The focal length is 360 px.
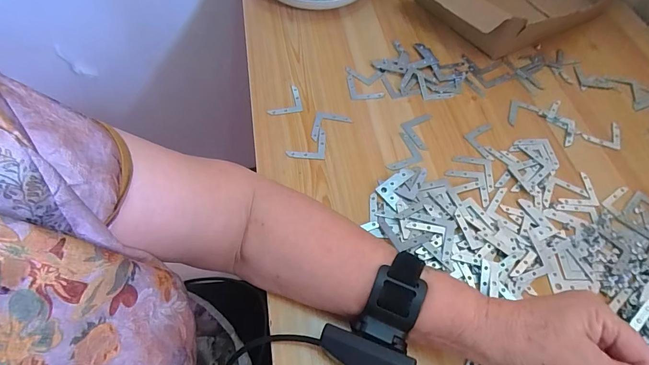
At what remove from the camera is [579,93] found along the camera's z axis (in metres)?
0.48

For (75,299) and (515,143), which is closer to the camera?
(75,299)

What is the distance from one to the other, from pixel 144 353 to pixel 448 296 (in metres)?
0.19

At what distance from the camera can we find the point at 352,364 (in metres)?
0.25

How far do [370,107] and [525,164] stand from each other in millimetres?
188

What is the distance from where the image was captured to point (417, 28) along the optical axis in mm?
558

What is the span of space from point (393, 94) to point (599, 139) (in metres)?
0.25

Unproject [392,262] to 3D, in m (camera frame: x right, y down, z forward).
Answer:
(0.050, 0.059, 0.263)

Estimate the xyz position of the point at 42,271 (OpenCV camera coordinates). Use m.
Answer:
(-0.122, 0.039, 0.155)

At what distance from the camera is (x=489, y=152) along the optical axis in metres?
0.41

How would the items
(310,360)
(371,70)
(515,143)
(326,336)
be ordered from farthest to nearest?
1. (371,70)
2. (515,143)
3. (310,360)
4. (326,336)

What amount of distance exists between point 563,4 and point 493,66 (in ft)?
0.90

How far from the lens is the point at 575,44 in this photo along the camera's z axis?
0.56 metres

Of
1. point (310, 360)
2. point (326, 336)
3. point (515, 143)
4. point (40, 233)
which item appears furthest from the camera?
point (515, 143)

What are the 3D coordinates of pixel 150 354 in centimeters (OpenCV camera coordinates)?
(-9.3, 9.2, 19.0)

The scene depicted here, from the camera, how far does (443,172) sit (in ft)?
1.28

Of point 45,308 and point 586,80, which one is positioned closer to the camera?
point 45,308

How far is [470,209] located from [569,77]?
0.29 metres

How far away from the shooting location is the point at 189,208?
0.24 metres

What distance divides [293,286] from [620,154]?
419mm

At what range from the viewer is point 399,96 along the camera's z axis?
462 mm

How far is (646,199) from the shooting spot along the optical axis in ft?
1.27
